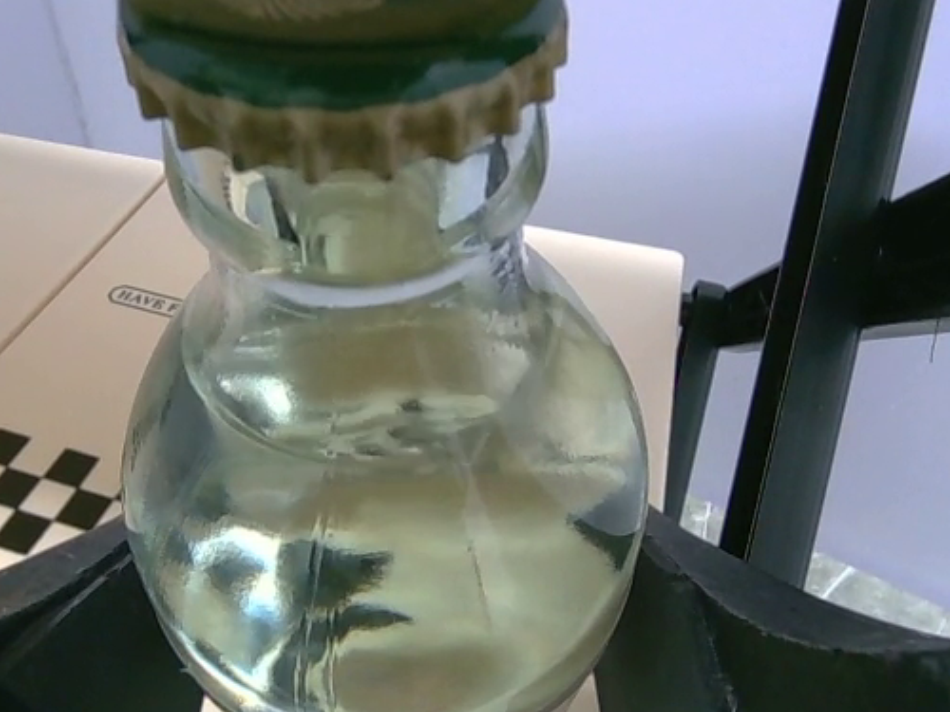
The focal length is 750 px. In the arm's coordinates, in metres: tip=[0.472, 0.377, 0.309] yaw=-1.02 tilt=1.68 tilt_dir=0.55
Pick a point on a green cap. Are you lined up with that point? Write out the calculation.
Green cap: pixel (316, 54)
Going straight down, the gripper lands at: (408, 631)
Gap right in the picture: about -0.003 m
Gap up in the picture: about -0.037 m, after correcting for the viewing angle (in raw pixels, the point is above the landing spot)
Picture right, in the arm's axes = (cos(yaw), sin(yaw)) = (cos(-1.02), sin(-1.02)) = (0.523, -0.852)
Picture up, in the arm's axes = (-sin(yaw), cos(yaw)) = (0.852, 0.523)
Move = gap right * picture right + gap up * picture up = -0.003 * (0.523, -0.852) + (-0.037) * (0.852, 0.523) = (-0.033, -0.017) m
Target = tip + move = (0.472, 0.377) + (-0.033, -0.017) = (0.439, 0.360) m
Length of the move = sqrt((-0.033)^2 + (-0.017)^2) = 0.037 m
Lined up (within 0.02 m)? 0.037 >= 0.02, so no
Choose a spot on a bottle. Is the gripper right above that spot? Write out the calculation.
Bottle: pixel (388, 458)
Going straight down, the gripper lands at: (408, 631)
Gap right in the picture: about 0.001 m
Gap up in the picture: about -0.044 m, after correcting for the viewing angle (in raw pixels, the point is above the landing spot)
Picture right, in the arm's axes = (cos(yaw), sin(yaw)) = (cos(-1.02), sin(-1.02)) = (0.523, -0.852)
Picture up, in the arm's axes = (-sin(yaw), cos(yaw)) = (0.852, 0.523)
Move = gap right * picture right + gap up * picture up = 0.001 * (0.523, -0.852) + (-0.044) * (0.852, 0.523) = (-0.037, -0.024) m
Target = tip + move = (0.472, 0.377) + (-0.037, -0.024) = (0.435, 0.353) m
Length of the move = sqrt((-0.037)^2 + (-0.024)^2) = 0.044 m
Lined up (within 0.02 m)? 0.044 >= 0.02, so no
